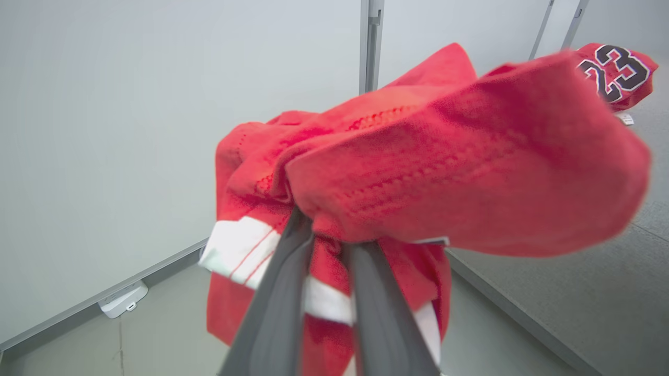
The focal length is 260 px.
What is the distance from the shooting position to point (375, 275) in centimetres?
6.8

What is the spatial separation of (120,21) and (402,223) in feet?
1.651

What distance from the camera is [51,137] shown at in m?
0.369

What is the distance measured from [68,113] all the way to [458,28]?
3.378ft

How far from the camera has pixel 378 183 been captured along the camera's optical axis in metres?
0.071

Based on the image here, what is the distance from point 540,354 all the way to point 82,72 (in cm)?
91.4

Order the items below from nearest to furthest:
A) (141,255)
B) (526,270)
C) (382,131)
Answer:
(382,131)
(526,270)
(141,255)

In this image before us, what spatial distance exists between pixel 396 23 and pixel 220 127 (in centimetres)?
52.8

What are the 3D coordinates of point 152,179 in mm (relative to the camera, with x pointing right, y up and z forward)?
(-355, 1, 492)

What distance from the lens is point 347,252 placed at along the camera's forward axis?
0.081m

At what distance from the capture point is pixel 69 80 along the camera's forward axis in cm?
35.3

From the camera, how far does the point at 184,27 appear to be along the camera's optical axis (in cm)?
41.0

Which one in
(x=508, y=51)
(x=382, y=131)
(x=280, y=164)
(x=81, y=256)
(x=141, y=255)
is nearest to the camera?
(x=382, y=131)

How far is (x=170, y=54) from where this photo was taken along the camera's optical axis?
1.360 ft

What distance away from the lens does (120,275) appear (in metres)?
0.538

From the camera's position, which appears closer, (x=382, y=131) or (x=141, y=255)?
(x=382, y=131)

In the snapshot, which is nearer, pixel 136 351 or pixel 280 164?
pixel 280 164

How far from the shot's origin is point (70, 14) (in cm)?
32.2

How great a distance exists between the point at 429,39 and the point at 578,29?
84.2 cm

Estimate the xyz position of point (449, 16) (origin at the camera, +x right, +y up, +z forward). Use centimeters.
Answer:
(35.9, 51.3, 78.2)

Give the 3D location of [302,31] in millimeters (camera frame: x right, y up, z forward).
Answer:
(-66, 316, 535)

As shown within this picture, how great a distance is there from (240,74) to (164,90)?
0.138m

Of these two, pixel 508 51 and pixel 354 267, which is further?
pixel 508 51
